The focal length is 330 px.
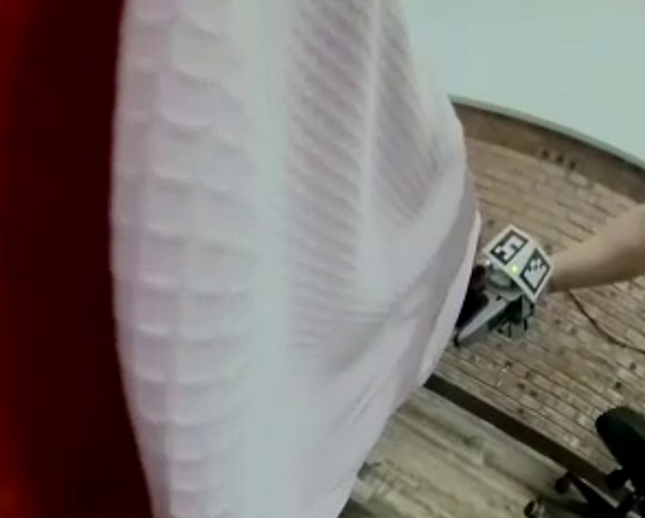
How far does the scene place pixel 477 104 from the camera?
5.281ft

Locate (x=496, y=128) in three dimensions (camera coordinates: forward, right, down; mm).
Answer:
(1661, 857, -669)

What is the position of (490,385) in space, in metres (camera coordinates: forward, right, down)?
(1.613, 0.896, 0.595)

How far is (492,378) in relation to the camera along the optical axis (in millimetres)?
1609

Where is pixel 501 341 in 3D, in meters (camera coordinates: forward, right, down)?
(1.612, 0.911, 0.362)

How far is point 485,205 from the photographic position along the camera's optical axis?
1678mm

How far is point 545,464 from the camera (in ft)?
4.48

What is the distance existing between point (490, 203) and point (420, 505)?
139.5cm

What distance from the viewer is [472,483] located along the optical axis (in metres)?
1.05

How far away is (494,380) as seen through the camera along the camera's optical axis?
5.265ft

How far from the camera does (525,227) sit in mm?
1590

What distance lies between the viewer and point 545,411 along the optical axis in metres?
1.47

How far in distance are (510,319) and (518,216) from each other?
1300 millimetres

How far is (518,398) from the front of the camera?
154.2cm
